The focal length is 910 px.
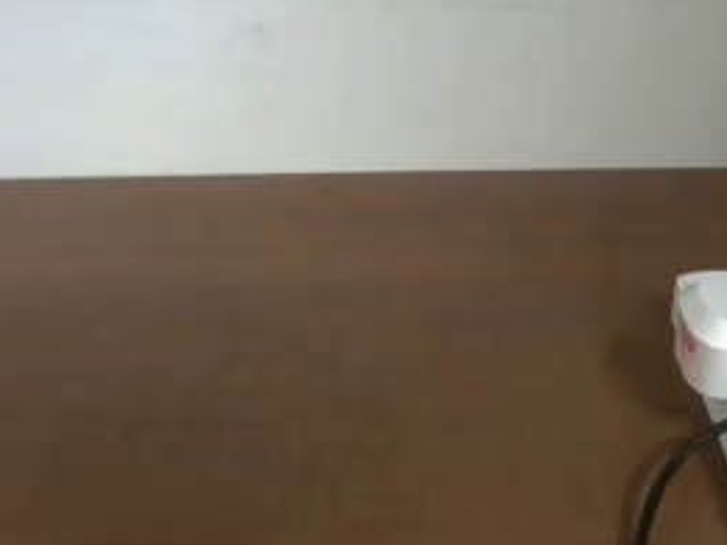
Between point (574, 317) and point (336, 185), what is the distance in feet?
0.716

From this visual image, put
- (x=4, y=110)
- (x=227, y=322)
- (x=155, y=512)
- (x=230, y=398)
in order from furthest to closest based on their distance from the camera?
(x=4, y=110)
(x=227, y=322)
(x=230, y=398)
(x=155, y=512)

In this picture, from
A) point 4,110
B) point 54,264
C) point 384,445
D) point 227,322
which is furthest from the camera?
point 4,110

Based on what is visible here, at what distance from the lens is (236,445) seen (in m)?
0.386

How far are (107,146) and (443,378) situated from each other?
0.328 meters

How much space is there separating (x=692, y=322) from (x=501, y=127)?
11.12 inches

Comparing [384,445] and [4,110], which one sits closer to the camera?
[384,445]

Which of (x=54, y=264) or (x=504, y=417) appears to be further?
(x=54, y=264)

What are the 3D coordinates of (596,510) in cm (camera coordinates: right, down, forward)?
(8.9, 9.0, 33.9)

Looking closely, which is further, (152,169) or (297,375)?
(152,169)

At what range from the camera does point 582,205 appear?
572 mm

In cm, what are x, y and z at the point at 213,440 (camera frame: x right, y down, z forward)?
(-6.2, 7.1, 38.8)

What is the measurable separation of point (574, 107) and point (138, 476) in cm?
37.5

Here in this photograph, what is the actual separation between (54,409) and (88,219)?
19.7 cm

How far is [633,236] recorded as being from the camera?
1.739 ft

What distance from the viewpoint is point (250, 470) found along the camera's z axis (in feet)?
1.217

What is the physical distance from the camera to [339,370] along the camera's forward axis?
1.405 ft

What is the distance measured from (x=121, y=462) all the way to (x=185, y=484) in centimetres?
3.3

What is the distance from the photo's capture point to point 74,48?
23.61 inches

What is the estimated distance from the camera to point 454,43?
582mm

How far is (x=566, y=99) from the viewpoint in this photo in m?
0.595

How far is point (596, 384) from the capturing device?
406 mm

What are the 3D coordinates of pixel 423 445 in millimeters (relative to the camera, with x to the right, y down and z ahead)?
(26, 72, 378)
